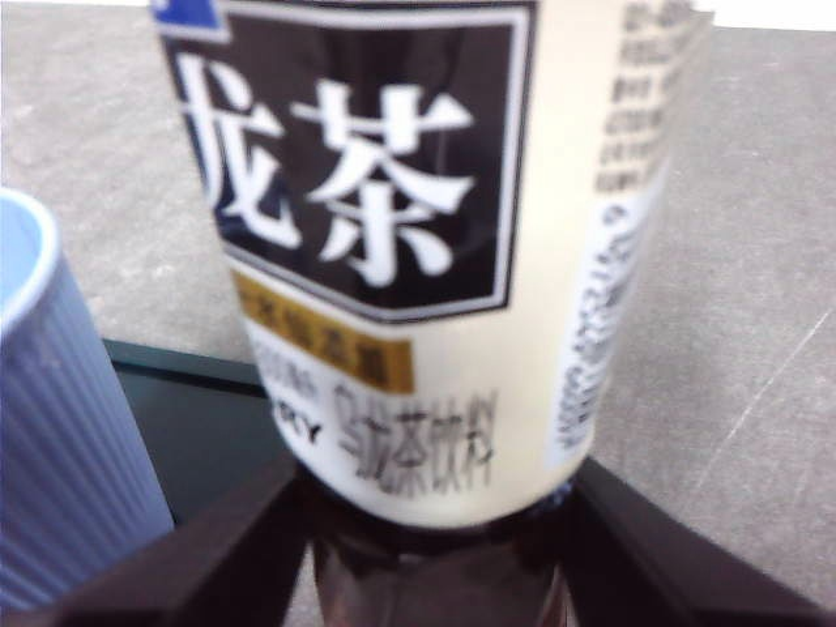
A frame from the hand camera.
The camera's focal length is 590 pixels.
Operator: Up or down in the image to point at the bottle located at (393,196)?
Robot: up
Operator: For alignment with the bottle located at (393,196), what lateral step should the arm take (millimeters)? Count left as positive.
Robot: 4
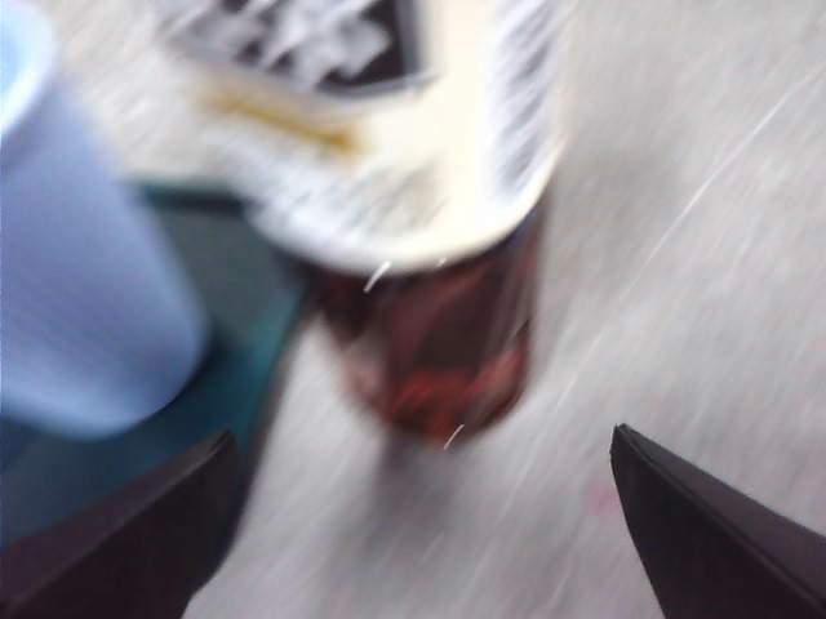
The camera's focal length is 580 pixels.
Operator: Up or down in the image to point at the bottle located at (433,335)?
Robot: up
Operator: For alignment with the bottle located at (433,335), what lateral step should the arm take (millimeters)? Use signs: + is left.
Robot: -1
